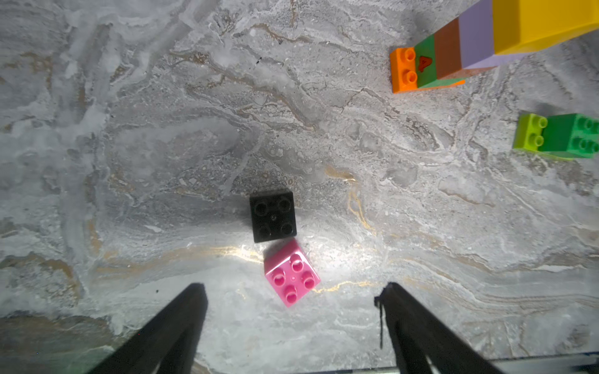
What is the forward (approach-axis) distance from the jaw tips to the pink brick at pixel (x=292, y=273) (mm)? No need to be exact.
Roughly 49 millimetres ahead of the tips.

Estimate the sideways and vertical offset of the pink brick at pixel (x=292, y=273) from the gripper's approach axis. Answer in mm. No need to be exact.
You'd move 2 millimetres to the left and 46 millimetres down.

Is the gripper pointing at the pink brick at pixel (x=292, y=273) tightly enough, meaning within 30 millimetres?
No

